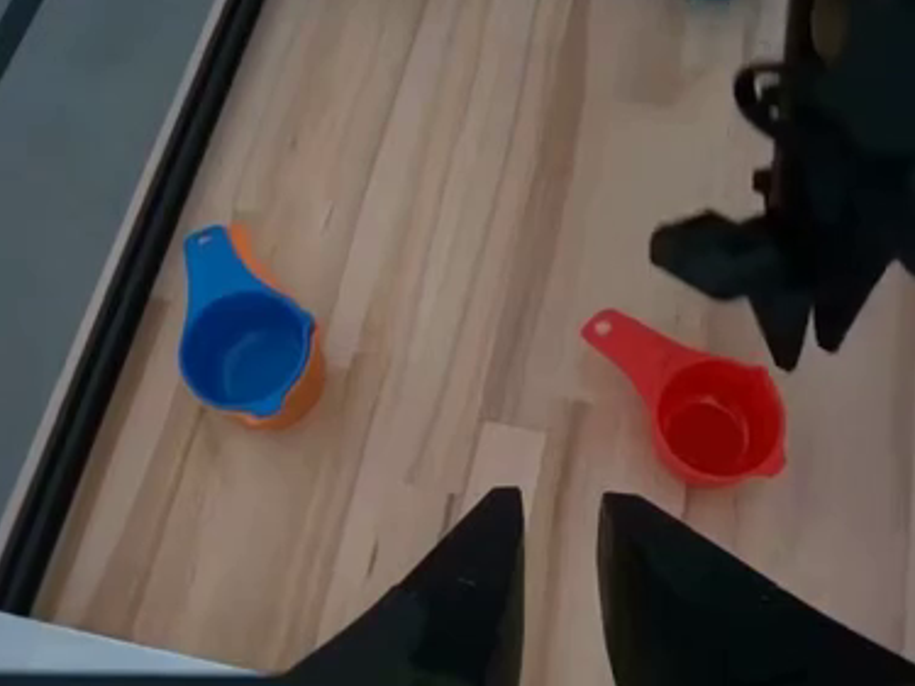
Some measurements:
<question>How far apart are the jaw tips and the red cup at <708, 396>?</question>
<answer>approximately 41.1 cm</answer>
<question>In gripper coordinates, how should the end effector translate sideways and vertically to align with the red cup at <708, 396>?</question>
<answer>right by 12.0 cm / down by 11.8 cm</answer>
